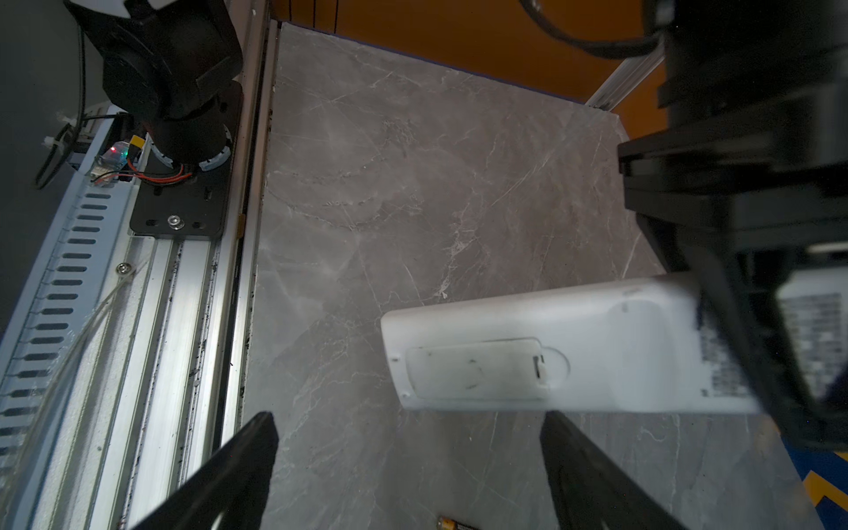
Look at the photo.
If you stood in front of the camera looking at it, would the silver rail near (x=197, y=321) be on your left?
Answer: No
After rotating the image 180 degrees, is the silver rail near (x=197, y=321) on the right or left of the remote control near (x=619, y=330)?
Answer: Right
If this photo were mirrored by mistake, on which side of the battery lid near (x=477, y=367) would the remote control near (x=619, y=330) appear, left or right?
Answer: Left
Of the silver rail near (x=197, y=321) and the remote control near (x=619, y=330), is the silver rail near (x=197, y=321) the one that isn't nearer the camera?
Answer: Yes
